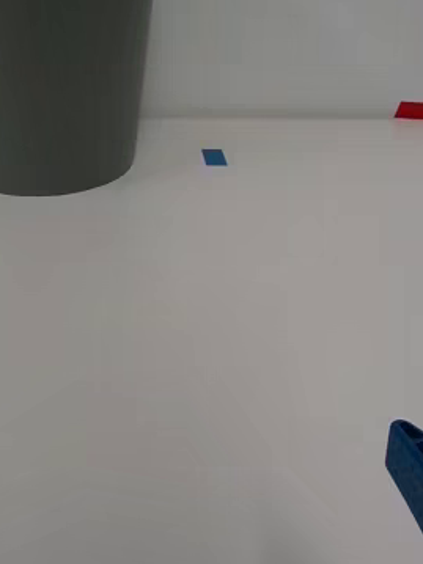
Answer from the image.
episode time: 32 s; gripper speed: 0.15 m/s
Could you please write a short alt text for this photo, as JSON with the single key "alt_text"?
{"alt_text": "A pale surface with a dark gray container at the upper left, small blue and red patches near the back, and part of a blue object at the right edge."}

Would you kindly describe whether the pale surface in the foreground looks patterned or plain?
The pale surface in the foreground looks plain and smooth.

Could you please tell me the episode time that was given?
32 s

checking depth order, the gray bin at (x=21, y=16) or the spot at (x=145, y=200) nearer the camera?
gray bin at (x=21, y=16)

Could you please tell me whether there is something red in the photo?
Yes, there is.

